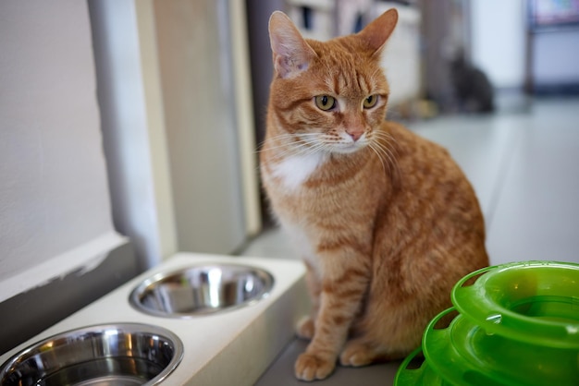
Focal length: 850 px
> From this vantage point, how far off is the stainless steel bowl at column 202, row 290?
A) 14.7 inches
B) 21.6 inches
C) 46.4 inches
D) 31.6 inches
D)
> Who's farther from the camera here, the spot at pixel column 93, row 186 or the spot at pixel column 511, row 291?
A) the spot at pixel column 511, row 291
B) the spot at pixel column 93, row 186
B)
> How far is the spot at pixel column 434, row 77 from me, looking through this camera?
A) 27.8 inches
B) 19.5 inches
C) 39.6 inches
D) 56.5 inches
C)
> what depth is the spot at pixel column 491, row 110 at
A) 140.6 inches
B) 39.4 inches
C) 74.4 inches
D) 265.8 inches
B)
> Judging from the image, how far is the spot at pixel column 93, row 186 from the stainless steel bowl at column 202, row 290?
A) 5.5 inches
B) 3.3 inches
A)
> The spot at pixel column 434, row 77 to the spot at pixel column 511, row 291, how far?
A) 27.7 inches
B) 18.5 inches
B)
